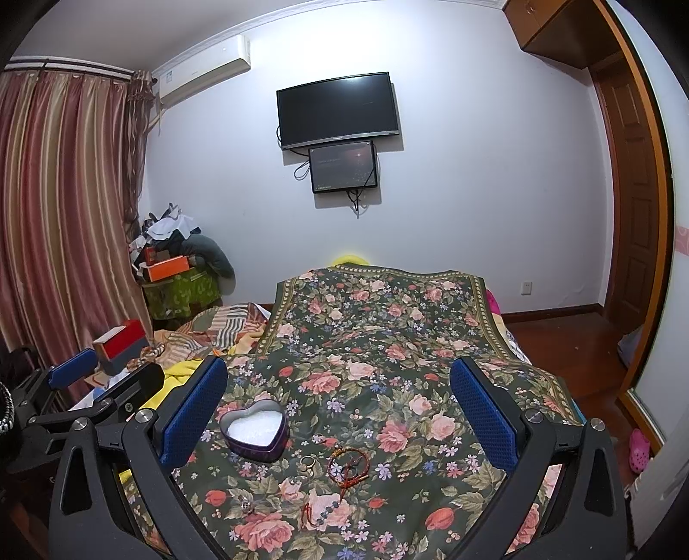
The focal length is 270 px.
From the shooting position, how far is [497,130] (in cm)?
126.1

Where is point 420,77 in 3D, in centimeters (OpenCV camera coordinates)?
(54.1, -132.0, 124.9)

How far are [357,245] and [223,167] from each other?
3.661ft

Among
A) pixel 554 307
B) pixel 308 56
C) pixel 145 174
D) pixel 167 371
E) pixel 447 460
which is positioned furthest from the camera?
pixel 145 174

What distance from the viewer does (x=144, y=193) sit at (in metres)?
1.80

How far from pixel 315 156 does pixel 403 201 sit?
1.986 feet

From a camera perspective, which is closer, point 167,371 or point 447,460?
point 447,460

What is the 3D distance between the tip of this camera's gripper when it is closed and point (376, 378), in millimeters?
340

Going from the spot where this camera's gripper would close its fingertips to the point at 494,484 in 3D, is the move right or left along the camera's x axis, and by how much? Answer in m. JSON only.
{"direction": "right", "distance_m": 0.158}

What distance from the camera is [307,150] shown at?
1.54 m

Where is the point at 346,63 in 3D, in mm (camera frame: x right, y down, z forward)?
(72, -1451, 1300)

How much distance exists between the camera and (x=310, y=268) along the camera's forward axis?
70.35 inches

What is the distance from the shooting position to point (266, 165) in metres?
1.62

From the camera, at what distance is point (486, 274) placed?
157.3cm

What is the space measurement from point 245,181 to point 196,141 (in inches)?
23.66

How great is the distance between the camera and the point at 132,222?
5.588ft

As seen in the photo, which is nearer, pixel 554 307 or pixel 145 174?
pixel 554 307

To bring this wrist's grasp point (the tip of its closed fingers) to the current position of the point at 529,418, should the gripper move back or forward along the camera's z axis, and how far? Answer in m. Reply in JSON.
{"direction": "back", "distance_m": 0.067}

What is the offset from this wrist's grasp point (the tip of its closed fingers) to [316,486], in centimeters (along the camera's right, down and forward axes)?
(-2.4, 20.8, 12.5)

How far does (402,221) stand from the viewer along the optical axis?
157.8 centimetres

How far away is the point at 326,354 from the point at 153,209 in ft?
7.27

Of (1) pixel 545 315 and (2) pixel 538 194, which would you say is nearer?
(2) pixel 538 194

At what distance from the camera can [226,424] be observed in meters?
0.34

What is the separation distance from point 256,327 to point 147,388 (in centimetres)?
111.9

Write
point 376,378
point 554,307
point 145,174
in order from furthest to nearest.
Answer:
point 145,174 → point 554,307 → point 376,378

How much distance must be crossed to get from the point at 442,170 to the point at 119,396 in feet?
5.62

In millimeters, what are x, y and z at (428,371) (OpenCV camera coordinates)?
(164, 153, 432)
